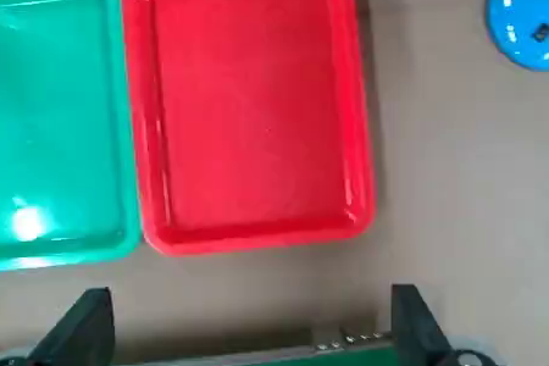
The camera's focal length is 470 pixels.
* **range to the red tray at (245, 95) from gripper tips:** 41.5 centimeters
